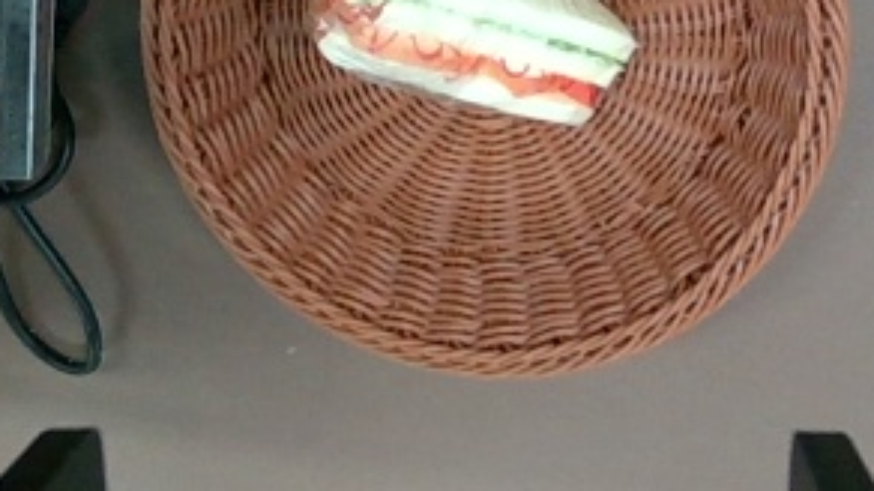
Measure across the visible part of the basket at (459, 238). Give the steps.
Physical span ≈ 28.9 cm
Edges: (145, 29), (848, 29)
Span in the image = 848 − 145 = 703 px
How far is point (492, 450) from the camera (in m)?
0.590
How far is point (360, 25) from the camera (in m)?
0.400
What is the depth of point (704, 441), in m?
0.579
